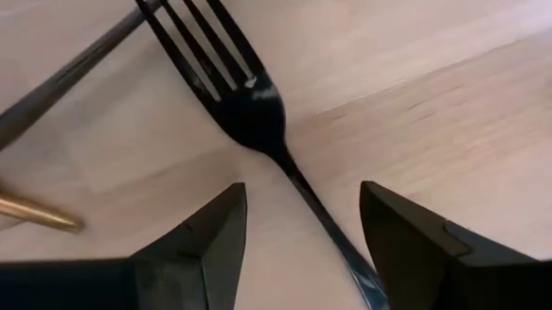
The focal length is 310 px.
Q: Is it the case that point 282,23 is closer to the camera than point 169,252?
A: No.
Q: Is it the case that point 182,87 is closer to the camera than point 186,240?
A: No.
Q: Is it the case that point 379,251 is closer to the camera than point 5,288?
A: No.
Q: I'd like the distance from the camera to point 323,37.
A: 4.1 in.
